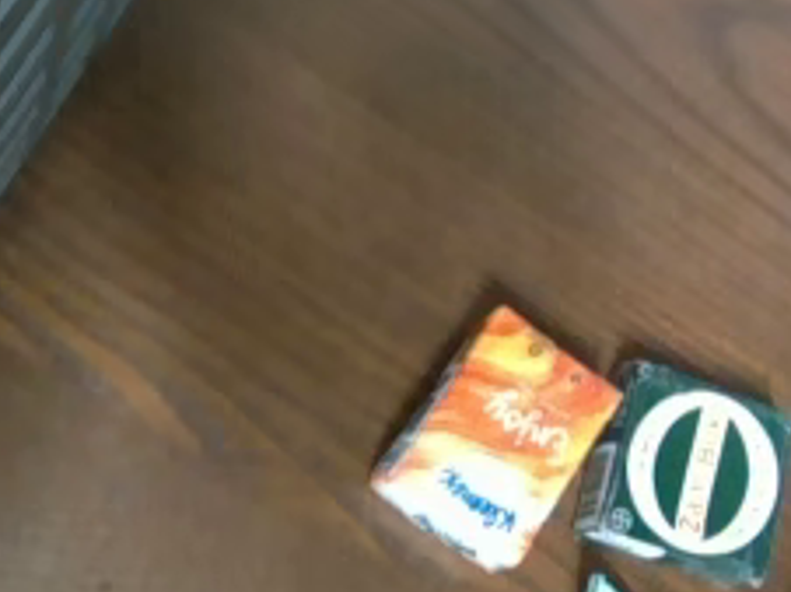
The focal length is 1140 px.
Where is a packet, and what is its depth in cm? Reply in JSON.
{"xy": [477, 467], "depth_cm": 36.8}
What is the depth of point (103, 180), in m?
0.39
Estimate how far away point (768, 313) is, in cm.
42.7
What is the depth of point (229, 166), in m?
0.40
